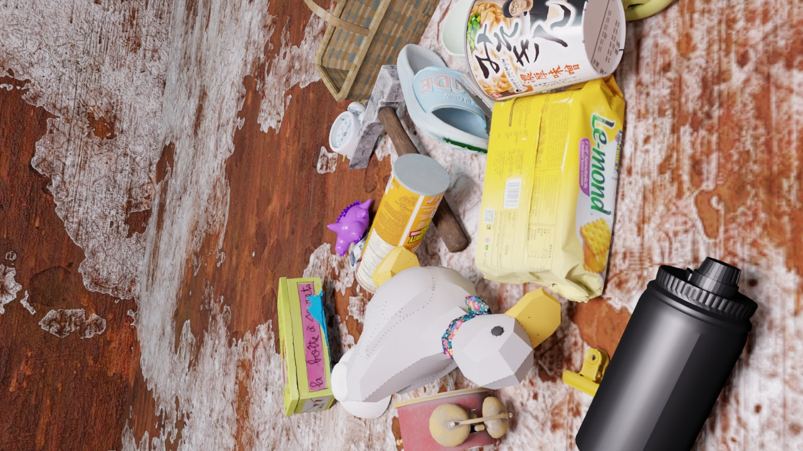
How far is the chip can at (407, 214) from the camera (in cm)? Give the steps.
Edge pixels: (429, 157), (367, 291)
True size across the line of sight: about 20.5 cm
Size in pixels = sqrt((429 - 367)^2 + (291 - 157)^2) = 148 px
Focal length: about 580 px
Depth = focal length * true size / size in pixels = 580 * 20.5 / 148 = 80.3 cm
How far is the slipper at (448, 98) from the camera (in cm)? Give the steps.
Edge pixels: (409, 44), (466, 150)
True size across the line of sight: about 16.6 cm
Size in pixels = sqrt((466 - 409)^2 + (150 - 44)^2) = 120 px
Depth = focal length * true size / size in pixels = 580 * 16.6 / 120 = 80.2 cm
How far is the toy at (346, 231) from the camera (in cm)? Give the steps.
Edge pixels: (371, 199), (340, 256)
True size across the line of sight: about 11.0 cm
Size in pixels = sqrt((371 - 340)^2 + (256 - 199)^2) = 65 px
Depth = focal length * true size / size in pixels = 580 * 11.0 / 65 = 98.2 cm
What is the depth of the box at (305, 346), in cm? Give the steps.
Edge pixels: (301, 277), (310, 411)
True size across the line of sight: about 23.9 cm
Size in pixels = sqrt((310 - 301)^2 + (411 - 277)^2) = 134 px
Depth = focal length * true size / size in pixels = 580 * 23.9 / 134 = 103.4 cm
